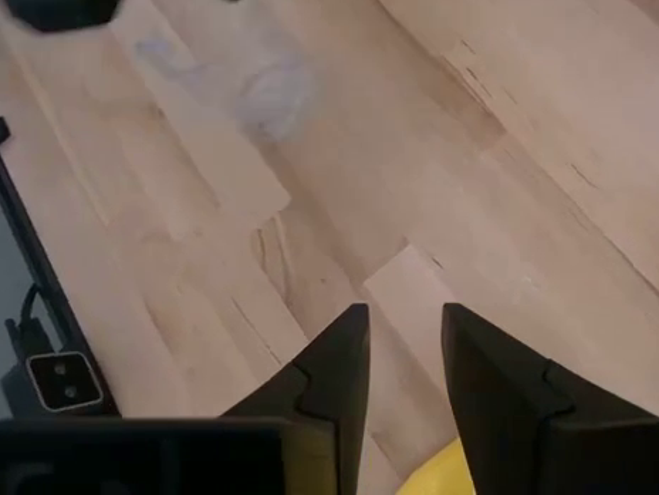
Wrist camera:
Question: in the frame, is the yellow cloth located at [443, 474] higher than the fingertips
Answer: no

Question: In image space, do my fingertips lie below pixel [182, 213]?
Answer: yes

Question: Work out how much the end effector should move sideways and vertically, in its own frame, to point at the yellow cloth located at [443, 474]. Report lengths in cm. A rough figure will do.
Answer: 3 centimetres to the right, 15 centimetres down

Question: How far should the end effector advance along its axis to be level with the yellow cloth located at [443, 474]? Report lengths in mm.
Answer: about 96 millimetres

